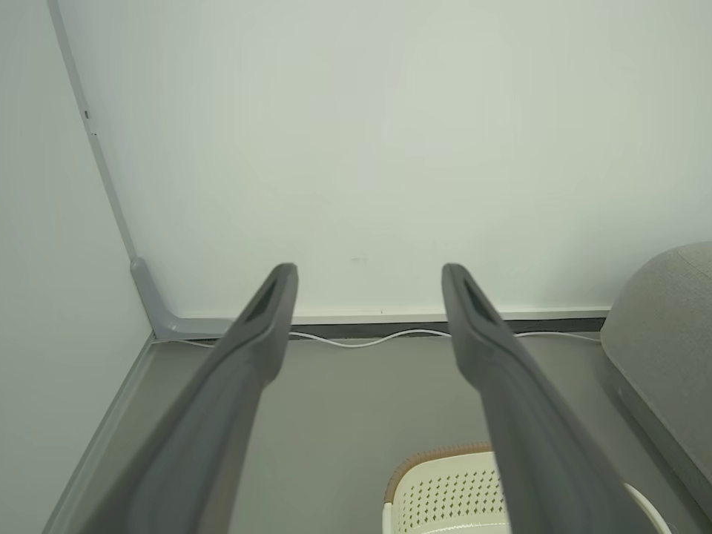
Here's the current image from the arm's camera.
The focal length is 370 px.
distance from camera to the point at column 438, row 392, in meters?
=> 0.646 m
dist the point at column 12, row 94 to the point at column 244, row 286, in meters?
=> 0.414 m
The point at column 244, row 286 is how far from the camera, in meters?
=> 0.673 m
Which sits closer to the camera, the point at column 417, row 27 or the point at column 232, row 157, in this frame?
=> The point at column 417, row 27
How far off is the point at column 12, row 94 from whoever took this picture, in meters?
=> 0.359 m
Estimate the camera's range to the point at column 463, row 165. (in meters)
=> 0.579 m
